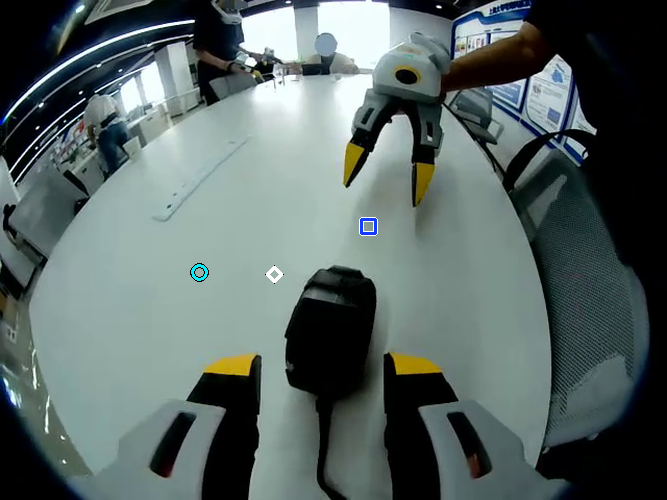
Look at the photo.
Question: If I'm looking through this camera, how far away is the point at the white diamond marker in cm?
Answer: About 21.6 centimetres

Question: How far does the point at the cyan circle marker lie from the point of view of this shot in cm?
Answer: About 21.8 centimetres

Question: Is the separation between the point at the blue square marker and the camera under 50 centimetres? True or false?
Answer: True

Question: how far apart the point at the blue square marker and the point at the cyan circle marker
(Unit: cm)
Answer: About 20.2 centimetres

